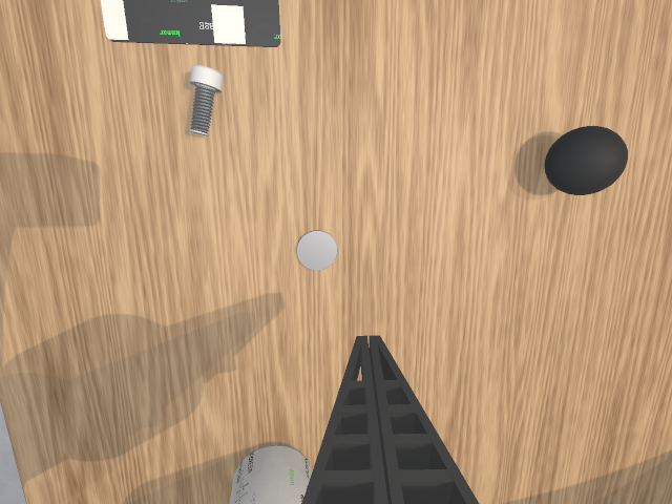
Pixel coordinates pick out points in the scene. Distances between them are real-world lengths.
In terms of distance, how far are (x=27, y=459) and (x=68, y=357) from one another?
7.4cm

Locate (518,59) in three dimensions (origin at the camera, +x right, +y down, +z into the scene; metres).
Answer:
(0.109, -0.115, 0.202)

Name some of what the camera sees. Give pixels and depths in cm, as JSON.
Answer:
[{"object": "coin", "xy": [316, 250], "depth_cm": 20.6}, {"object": "bolt", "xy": [204, 97], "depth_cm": 17.0}, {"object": "ball", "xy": [586, 160], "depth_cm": 18.4}]

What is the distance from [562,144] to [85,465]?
1.155 ft

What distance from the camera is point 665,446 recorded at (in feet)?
0.957

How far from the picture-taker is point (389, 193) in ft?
0.679

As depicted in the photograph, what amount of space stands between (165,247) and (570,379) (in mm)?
304

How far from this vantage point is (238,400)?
22.1 centimetres

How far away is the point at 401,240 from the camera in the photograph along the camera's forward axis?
0.215 m

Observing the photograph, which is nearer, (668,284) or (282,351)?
(282,351)

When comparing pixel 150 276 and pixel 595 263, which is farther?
pixel 595 263

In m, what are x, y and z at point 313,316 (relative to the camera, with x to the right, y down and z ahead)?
(-0.015, 0.042, 0.217)

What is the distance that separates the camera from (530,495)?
0.917 ft

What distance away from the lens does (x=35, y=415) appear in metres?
0.203

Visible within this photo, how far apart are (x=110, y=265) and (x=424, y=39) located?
220 mm

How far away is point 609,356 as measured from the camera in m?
0.261

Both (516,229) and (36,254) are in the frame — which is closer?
(36,254)

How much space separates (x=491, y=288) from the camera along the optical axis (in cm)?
23.2
